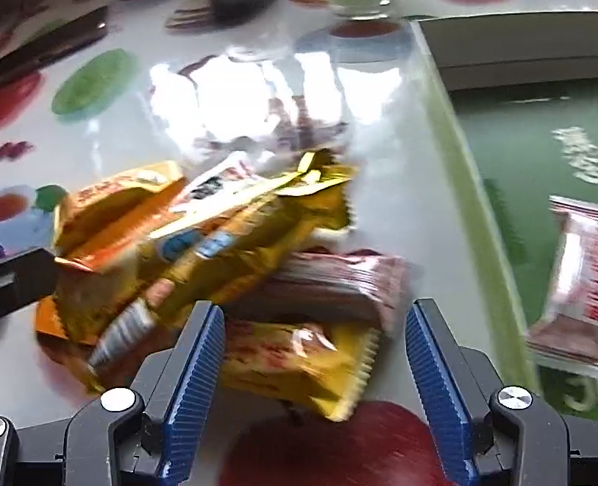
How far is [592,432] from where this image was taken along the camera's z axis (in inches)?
2.79

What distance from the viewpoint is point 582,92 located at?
0.216 metres

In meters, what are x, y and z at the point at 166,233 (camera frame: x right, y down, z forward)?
(-0.052, -0.003, 0.172)

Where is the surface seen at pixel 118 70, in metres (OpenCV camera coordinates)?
(-0.152, -0.140, 0.336)

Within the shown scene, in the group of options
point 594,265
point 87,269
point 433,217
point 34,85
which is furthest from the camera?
point 34,85

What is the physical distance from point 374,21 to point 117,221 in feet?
0.766

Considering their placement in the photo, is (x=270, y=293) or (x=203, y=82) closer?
(x=270, y=293)

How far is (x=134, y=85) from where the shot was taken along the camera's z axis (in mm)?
313

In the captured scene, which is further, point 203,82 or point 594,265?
point 203,82

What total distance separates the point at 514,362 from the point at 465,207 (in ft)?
0.244

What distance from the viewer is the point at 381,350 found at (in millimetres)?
165

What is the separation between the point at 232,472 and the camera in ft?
0.485

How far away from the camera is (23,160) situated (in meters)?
0.289

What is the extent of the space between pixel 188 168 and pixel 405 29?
0.593 ft

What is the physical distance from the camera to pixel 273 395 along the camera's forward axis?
0.158 m

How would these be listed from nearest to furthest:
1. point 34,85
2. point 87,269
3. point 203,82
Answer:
point 87,269 < point 203,82 < point 34,85

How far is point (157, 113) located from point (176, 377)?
0.771 ft

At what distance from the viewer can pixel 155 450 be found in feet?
0.246

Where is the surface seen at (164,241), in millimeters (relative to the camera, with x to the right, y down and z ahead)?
(-52, 0, 170)

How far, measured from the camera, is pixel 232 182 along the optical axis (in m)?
0.217

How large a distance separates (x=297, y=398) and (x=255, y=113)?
173 mm

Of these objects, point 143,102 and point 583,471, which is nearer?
point 583,471

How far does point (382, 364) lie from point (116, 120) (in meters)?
0.241
